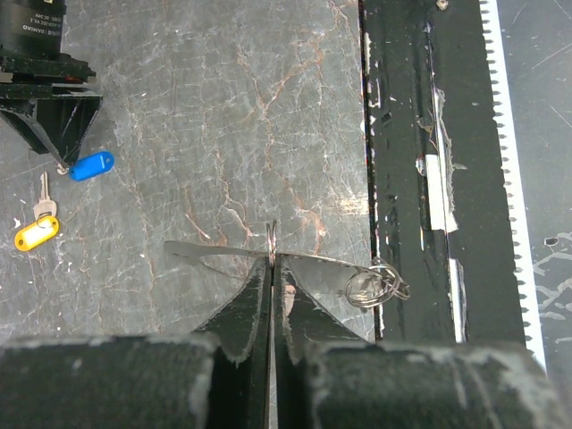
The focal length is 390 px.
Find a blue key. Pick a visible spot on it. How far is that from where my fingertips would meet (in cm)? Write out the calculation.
Where the fingertips would meet: at (272, 264), depth ≈ 14.9 cm
Blue key: at (94, 164), depth ≈ 38.5 cm
Forward = object depth − fingertip depth = 38.5 − 14.9 = 23.6 cm
Right of the fingertips ≈ -18.2 cm
Down from the fingertips ≈ -6.9 cm
Total distance = √(forward² + right² + down²) = √(23.6² + (-18.2)² + (-6.9)²) = 30.6 cm
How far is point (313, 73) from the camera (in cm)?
38.2
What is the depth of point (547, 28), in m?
0.362
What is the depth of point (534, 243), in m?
0.322
